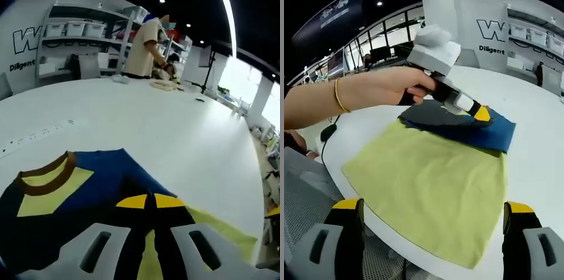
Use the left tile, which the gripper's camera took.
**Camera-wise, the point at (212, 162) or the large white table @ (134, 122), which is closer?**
point at (212, 162)

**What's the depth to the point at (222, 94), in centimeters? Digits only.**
276.0

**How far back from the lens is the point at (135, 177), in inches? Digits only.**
8.0

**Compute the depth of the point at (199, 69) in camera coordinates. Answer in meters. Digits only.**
4.104

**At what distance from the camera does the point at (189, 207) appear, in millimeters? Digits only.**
173

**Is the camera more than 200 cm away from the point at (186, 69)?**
Yes

